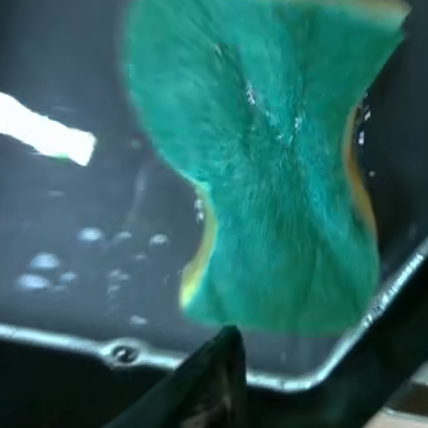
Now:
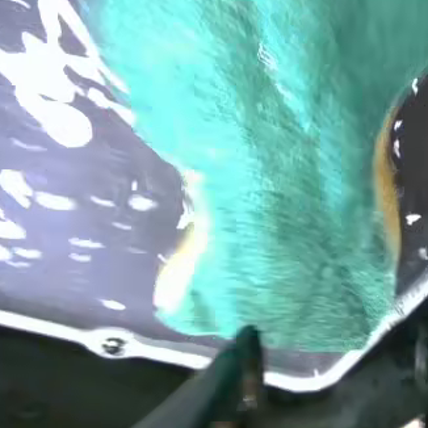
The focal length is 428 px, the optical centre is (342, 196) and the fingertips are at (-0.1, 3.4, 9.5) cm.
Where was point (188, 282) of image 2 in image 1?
[203, 279]
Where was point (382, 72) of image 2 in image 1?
[338, 90]
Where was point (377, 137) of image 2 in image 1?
[342, 138]
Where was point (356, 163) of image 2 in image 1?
[329, 161]
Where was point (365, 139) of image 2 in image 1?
[333, 141]
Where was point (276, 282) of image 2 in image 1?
[277, 271]
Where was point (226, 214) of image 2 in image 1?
[232, 215]
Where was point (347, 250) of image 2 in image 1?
[332, 235]
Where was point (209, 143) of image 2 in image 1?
[214, 157]
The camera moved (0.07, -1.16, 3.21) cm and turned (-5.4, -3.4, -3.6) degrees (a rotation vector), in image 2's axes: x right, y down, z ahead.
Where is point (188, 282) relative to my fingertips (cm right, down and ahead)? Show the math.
In image 1: (203, 279)
Lens distortion: small
With the camera's turn undone = (203, 279) rotated by (5.4, 3.4, 3.6) degrees = (229, 229)
Shift in y = 229 − 282 = -53 px
Pixels from centre = 229 − 196 = 33 px
Depth = (focal length × move down − pixels from centre × move ahead) ÷ shift = (428 × (-1.16) − 33 × 3.21) ÷ (-53) = (-496.48 − 105.93) ÷ (-53) = -602.41 ÷ (-53) = 11.4 cm
Right of the camera = (x − centre x) × depth ÷ focal length = (188 − 342) × 11.4 ÷ 428 = -4.1 cm
Down from the camera = (y − centre y) × depth ÷ focal length = (282 − 196) × 11.4 ÷ 428 = 2.3 cm
Offset = (right, down, depth) − fingertips = (-4.1, 2.3, 11.4) − (-0.1, 3.4, 9.5) = (-4.0, -1.1, 1.9) cm
If I closed now, would that point be between the fingertips? no
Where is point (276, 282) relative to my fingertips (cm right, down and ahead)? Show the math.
In image 1: (277, 271)
Lens distortion: small
With the camera's turn undone = (277, 271) rotated by (5.4, 3.4, 3.6) degrees = (300, 226)
Shift in y = 226 − 282 = -56 px
Pixels from centre = 226 − 196 = 30 px
Depth = (focal length × move down − pixels from centre × move ahead) ÷ shift = (428 × (-1.16) − 30 × 3.21) ÷ (-56) = (-496.48 − 96.3) ÷ (-56) = -592.78 ÷ (-56) = 10.6 cm
Right of the camera = (x − centre x) × depth ÷ focal length = (276 − 342) × 10.6 ÷ 428 = -1.6 cm
Down from the camera = (y − centre y) × depth ÷ focal length = (282 − 196) × 10.6 ÷ 428 = 2.1 cm
Offset = (right, down, depth) − fingertips = (-1.6, 2.1, 10.6) − (-0.1, 3.4, 9.5) = (-1.5, -1.3, 1.1) cm
If I closed now, would that point be between the fingertips? maybe
